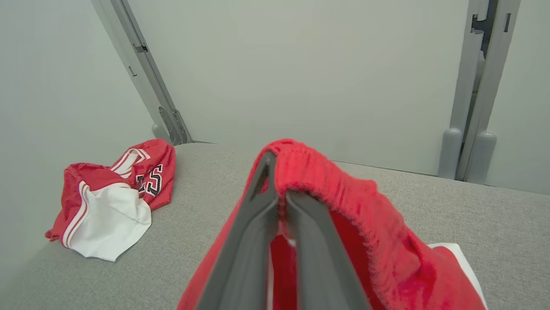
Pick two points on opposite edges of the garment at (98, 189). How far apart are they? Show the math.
Actual span ~ 14.3 cm
Opposite edges: (64, 179), (156, 208)
Apparent span = sqrt((156 - 64)**2 + (208 - 179)**2) = 96 px
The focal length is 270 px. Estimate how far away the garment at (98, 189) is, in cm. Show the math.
Distance from the camera = focal length * actual span / apparent span = 270 * 14.3 / 96 = 40.2 cm
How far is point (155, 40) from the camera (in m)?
0.95
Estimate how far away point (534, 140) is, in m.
0.58
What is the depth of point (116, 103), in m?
0.87
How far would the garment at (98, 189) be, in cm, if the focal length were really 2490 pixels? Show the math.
Distance from the camera = focal length * actual span / apparent span = 2490 * 14.3 / 96 = 370.9 cm
